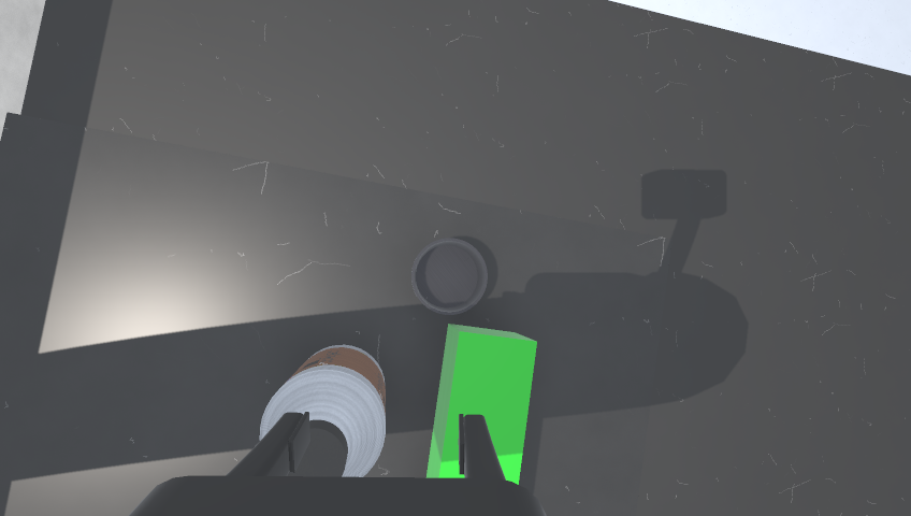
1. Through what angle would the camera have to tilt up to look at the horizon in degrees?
81
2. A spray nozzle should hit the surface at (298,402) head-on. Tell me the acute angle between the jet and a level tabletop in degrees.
35
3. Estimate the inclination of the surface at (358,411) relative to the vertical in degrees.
35
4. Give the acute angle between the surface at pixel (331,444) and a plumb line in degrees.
90
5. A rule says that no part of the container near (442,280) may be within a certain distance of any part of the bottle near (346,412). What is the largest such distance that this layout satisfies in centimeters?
5.4
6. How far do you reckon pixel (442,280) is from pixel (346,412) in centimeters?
14.5
